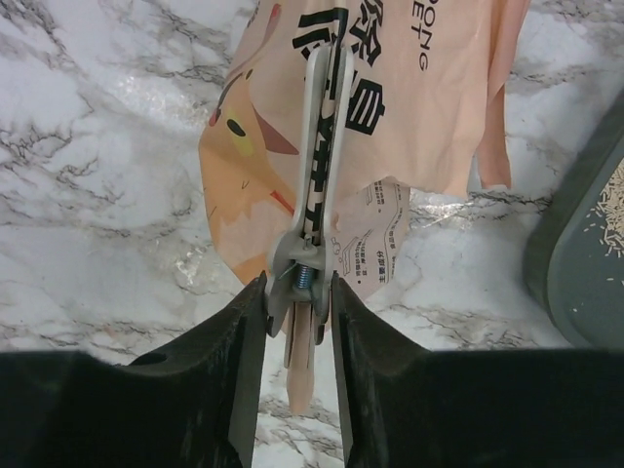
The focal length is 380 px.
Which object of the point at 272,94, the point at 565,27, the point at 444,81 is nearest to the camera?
the point at 272,94

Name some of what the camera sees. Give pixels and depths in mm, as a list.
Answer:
- pale spring clip [317,166]: 127 mm

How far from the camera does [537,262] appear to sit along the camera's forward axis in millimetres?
272

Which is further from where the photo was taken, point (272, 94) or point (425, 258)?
point (425, 258)

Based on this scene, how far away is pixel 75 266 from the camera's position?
11.78 inches

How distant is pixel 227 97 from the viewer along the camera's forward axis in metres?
0.172

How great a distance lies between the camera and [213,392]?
0.064 meters

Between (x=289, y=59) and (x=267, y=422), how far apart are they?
28.9cm

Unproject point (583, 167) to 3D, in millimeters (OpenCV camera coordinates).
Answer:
(196, -50, 276)

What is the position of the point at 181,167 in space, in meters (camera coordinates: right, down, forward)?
(-0.101, -0.053, 0.292)

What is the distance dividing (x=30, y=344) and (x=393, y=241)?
300 mm

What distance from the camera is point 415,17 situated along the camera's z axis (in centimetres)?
14.7

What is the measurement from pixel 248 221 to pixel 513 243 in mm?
223

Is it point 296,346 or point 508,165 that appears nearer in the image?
point 296,346

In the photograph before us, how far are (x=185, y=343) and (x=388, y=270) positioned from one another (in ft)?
0.493

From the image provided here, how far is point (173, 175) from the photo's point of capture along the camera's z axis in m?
0.292

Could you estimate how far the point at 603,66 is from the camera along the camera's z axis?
0.290 metres

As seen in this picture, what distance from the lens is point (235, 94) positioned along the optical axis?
0.537 feet
